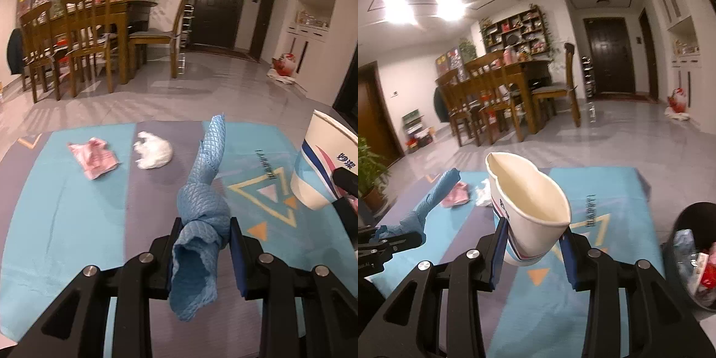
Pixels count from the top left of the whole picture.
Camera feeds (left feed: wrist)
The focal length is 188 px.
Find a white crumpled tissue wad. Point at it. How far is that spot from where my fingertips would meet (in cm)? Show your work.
Where the fingertips would meet: at (205, 226), depth ≈ 13.1 cm
White crumpled tissue wad: at (153, 154), depth ≈ 31.9 cm
Ahead = object depth − fingertip depth = 31.9 − 13.1 = 18.8 cm
Right of the fingertips ≈ -9.2 cm
Down from the fingertips ≈ -7.4 cm
Total distance = √(ahead² + right² + down²) = √(18.8² + (-9.2)² + (-7.4)²) = 22.2 cm
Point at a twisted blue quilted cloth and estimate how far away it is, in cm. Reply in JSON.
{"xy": [205, 200], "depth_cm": 10.7}
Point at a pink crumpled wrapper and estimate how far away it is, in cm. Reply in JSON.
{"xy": [95, 157], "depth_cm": 26.4}
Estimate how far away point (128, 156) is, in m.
0.350
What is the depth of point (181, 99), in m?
1.266
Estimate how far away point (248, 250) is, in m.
0.082
